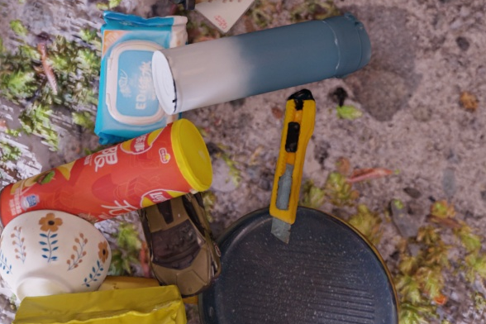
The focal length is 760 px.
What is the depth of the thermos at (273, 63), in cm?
74.9
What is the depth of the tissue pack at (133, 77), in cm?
79.0
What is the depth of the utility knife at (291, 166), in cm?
75.7
